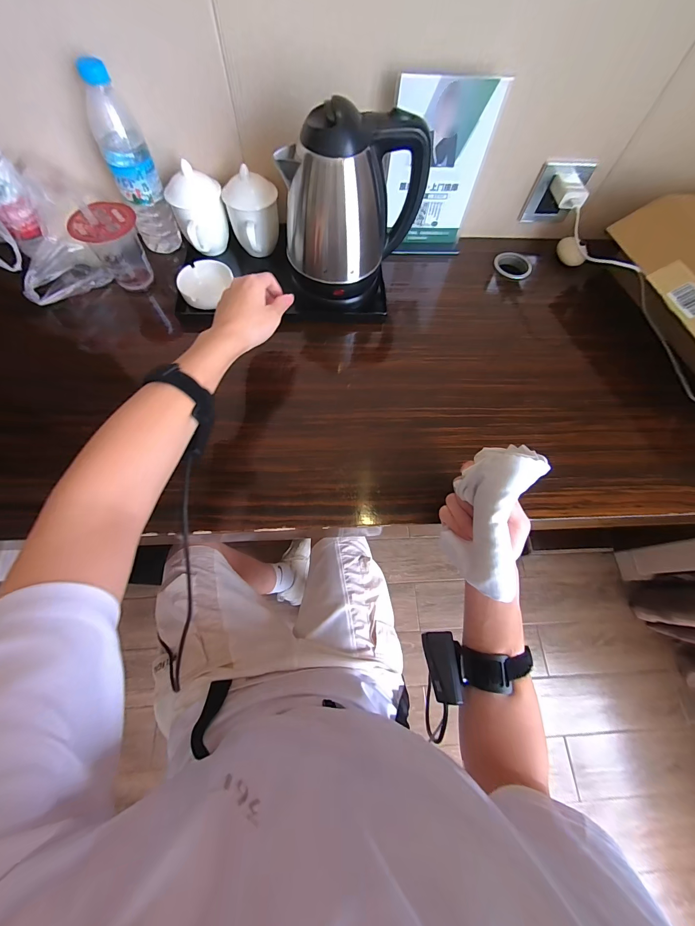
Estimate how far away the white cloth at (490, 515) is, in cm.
30.7
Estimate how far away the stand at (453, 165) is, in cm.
51.3
